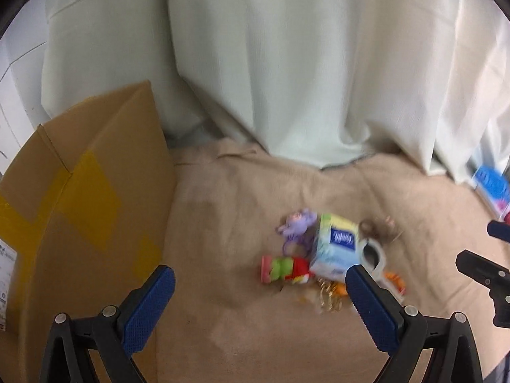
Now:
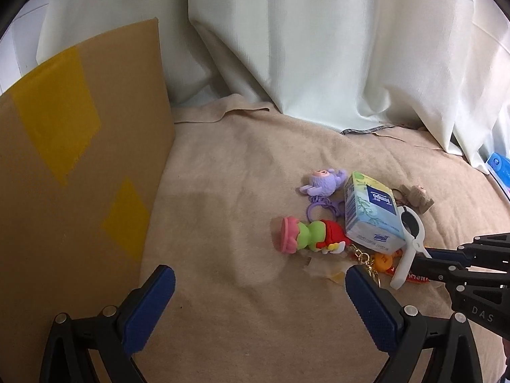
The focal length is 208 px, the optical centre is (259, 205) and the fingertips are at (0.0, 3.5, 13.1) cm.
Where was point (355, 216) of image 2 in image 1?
[316, 256]
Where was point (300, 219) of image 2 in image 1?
[277, 254]
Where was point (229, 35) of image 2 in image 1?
[215, 91]
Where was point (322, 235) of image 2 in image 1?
[289, 270]
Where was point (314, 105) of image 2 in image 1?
[299, 141]
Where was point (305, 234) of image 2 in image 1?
[277, 269]
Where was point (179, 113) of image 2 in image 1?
[178, 154]
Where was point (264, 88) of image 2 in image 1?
[250, 133]
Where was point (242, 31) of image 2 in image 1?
[227, 86]
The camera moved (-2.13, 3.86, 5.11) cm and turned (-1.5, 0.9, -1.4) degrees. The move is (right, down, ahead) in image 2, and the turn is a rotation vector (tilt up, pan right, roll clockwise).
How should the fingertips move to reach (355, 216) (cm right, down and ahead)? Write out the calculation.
Same point in image 1: (316, 256)
Lens distortion: too large to triangulate
Depth: about 14.4 cm
Right of the camera: about 7.2 cm
Down from the camera: about 0.8 cm
From the fingertips = (right, down, depth) - fingertips = (7.2, 0.8, 14.4) - (0.0, 3.5, 13.1) = (7.2, -2.7, 1.3) cm
Would the fingertips close on that exact spot? no
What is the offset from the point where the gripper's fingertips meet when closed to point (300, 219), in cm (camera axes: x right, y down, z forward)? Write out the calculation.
Same point in image 1: (277, 254)
Lens distortion: small
Without the rotation = (277, 254) rotated by (1.5, -0.9, 1.4) degrees = (272, 249)
Disparity in y = 249 - 219 = 30 px
Pixels from centre = 249 - 205 = 44 px
Depth = (focal length * move down - pixels from centre * move ahead) / disparity = (208 * 3.86 - 44 * 5.11) / 30 = (802.88 - 224.84) / 30 = 578.04 / 30 = 19.3 cm
Right of the camera = (x - centre x) * depth / focal length = (300 - 259) * 19.3 / 208 = 3.8 cm
Down from the camera = (y - centre y) * depth / focal length = (219 - 205) * 19.3 / 208 = 1.3 cm
From the fingertips = (right, down, depth) - fingertips = (3.8, 1.3, 19.3) - (0.0, 3.5, 13.1) = (3.8, -2.2, 6.2) cm
Would the fingertips close on that exact spot? no
